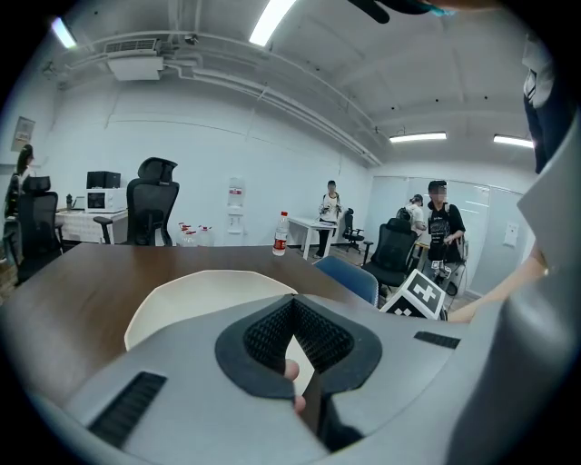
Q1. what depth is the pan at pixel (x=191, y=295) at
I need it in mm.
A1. 245 millimeters

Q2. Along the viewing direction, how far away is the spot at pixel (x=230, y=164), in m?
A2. 2.238 meters

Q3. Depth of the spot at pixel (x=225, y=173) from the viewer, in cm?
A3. 222.2 centimeters

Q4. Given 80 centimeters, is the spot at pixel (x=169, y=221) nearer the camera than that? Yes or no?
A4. no

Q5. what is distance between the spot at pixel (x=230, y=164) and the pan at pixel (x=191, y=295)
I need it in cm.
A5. 255.5 centimeters

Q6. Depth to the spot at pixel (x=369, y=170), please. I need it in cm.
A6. 467.3 centimeters

